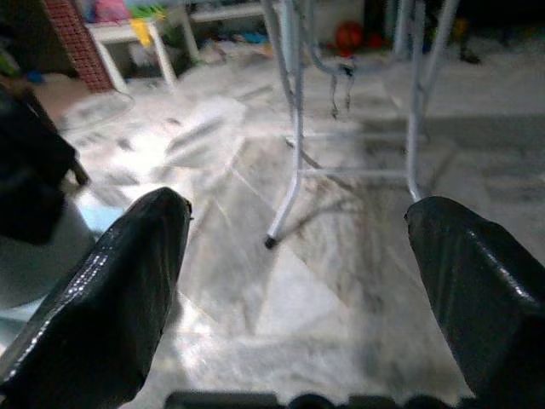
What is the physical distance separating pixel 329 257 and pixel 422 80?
2.021 ft

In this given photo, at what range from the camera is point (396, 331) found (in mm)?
811

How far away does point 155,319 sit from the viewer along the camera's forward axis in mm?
75

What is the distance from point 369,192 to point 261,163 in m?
0.449

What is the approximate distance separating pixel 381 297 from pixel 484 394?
2.844ft

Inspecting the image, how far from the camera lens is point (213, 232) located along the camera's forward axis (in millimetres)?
1136

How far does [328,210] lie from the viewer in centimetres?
113.6

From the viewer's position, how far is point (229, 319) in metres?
0.894

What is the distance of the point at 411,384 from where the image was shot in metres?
0.724

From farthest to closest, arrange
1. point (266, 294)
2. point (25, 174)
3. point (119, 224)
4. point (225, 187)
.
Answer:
point (225, 187) → point (266, 294) → point (25, 174) → point (119, 224)

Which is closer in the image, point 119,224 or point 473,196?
point 119,224

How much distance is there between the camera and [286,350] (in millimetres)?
814

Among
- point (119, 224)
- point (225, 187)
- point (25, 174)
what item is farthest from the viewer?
point (225, 187)

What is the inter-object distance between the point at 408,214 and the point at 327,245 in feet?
3.078

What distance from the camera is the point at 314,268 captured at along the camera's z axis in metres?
0.970

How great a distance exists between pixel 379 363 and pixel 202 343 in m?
0.424

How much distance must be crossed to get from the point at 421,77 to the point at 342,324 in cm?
77.0

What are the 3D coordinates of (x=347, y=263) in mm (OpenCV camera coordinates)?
(207, 175, 968)

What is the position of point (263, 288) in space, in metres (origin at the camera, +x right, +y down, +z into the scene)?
(-0.026, 0.240, 0.947)

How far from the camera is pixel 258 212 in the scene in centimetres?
117.5

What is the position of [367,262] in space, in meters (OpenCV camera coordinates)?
(0.264, 0.170, 0.963)

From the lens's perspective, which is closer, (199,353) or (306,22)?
(199,353)

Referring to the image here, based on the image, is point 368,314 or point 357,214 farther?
point 357,214
